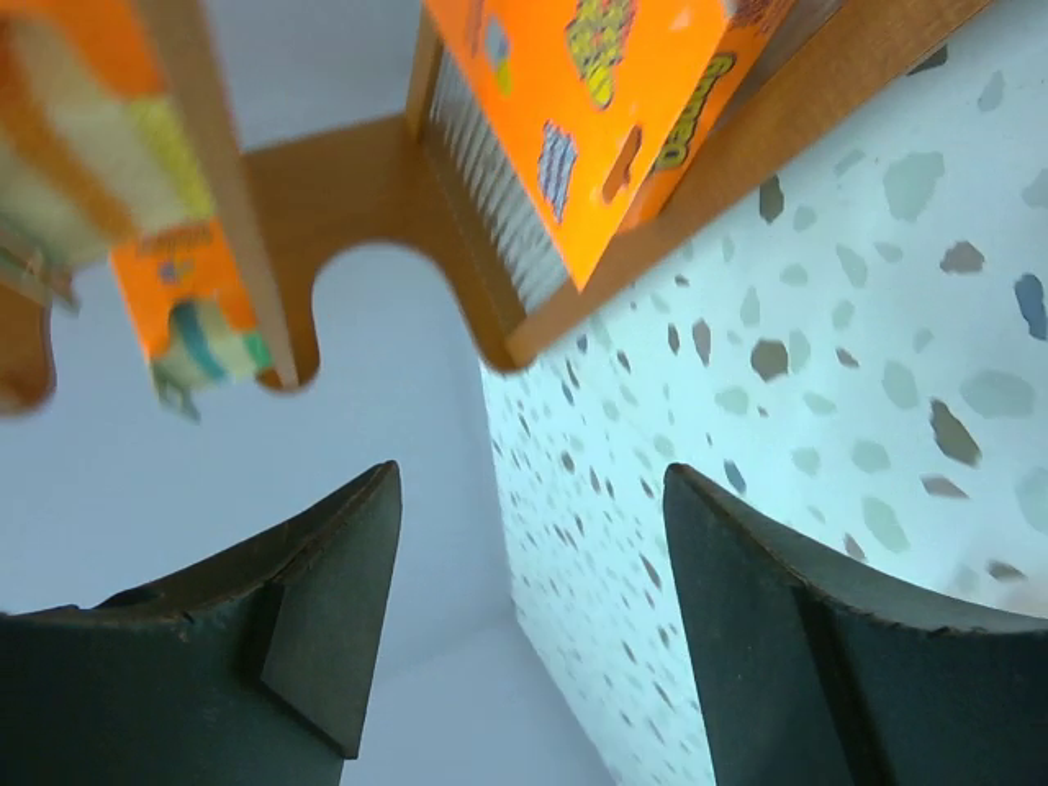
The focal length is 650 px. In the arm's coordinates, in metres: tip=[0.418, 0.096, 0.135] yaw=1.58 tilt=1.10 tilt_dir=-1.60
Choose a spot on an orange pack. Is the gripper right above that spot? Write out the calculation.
Orange pack: pixel (580, 82)
Going straight down, the gripper lands at: (900, 323)
Gap right in the image ≈ -0.069 m
Gap up in the image ≈ 0.056 m
Image right, in the arm's axes = (cos(yaw), sin(yaw)) = (cos(1.58), sin(1.58)) = (-0.009, 1.000)
Image up, in the arm's axes = (-sin(yaw), cos(yaw)) = (-1.000, -0.009)
Move = gap right * image right + gap up * image up = -0.069 * (-0.009, 1.000) + 0.056 * (-1.000, -0.009) = (-0.055, -0.070) m
Target = tip + move = (0.418, 0.096) + (-0.055, -0.070) = (0.363, 0.026) m
Distance to move = sqrt((-0.055)^2 + (-0.070)^2) = 0.089 m
Lined up (within 0.02 m)? 0.089 >= 0.02, so no
